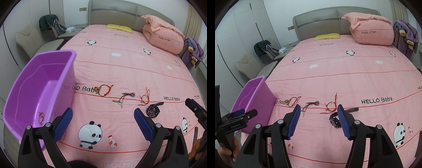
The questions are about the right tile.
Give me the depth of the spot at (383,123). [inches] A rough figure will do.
It's 9 in away.
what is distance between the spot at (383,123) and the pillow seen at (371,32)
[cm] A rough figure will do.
Roughly 97 cm in a straight line.
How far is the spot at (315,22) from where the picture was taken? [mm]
Approximately 1155 mm.
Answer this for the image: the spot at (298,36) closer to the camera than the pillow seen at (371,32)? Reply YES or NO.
NO.
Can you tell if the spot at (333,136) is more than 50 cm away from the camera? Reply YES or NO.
NO.
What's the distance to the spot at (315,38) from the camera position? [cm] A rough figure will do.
The camera is 129 cm from the spot at (315,38).
